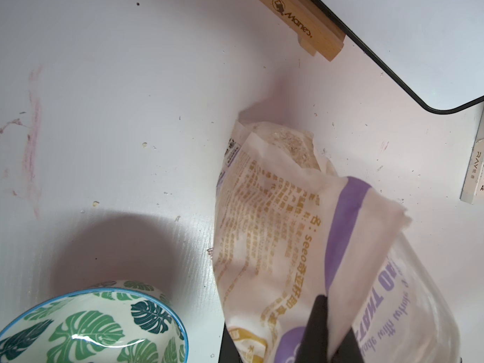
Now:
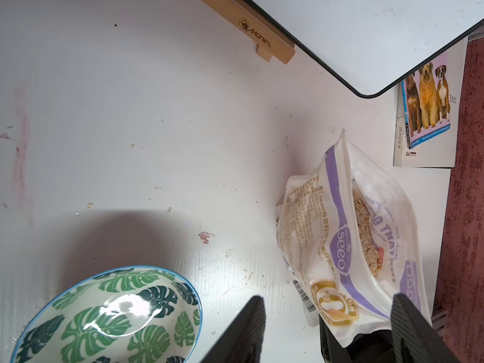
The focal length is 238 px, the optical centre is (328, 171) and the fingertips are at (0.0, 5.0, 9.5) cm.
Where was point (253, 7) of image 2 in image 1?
out of view
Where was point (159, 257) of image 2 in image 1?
[163, 268]
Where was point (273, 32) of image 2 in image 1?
[318, 19]
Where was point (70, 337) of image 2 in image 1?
[60, 338]
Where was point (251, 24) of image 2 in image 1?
[288, 6]
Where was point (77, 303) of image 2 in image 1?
[68, 307]
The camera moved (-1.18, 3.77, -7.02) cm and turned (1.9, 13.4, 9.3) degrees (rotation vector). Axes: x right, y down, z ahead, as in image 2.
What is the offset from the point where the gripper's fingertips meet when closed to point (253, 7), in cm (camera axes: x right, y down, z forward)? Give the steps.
In image 1: out of view, so can't triangulate
Depth by eye ≈ 24.4 cm
Right of the camera ≈ -7.7 cm
Down from the camera ≈ -15.8 cm
Offset = (right, down, depth) - fingertips = (-7.7, -15.8, 24.4) - (0.0, 5.0, 9.5) = (-7.7, -20.8, 14.9) cm
Would closing now pinch that exact spot? no
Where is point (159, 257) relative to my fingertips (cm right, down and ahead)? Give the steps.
In image 1: (163, 268)
Lens distortion: small
With the camera's turn undone = (163, 268) rotated by (-1.9, -13.4, -9.3) degrees = (84, 337)
Disparity in y = 337 - 257 = 80 px
Pixels from centre = 337 - 171 = 166 px
Depth = (focal length · move down - pixels from centre · move ahead) / disparity = (238 · 3.77 - 166 · (-7.02)) / 80 = (897.26 - (-1165.32)) / 80 = 2062.58 / 80 = 25.8 cm
Right of the camera ≈ -18.3 cm
Down from the camera ≈ 8.8 cm
Offset = (right, down, depth) - fingertips = (-18.3, 8.8, 25.8) - (0.0, 5.0, 9.5) = (-18.3, 3.8, 16.3) cm
Would closing now pinch that exact spot? no
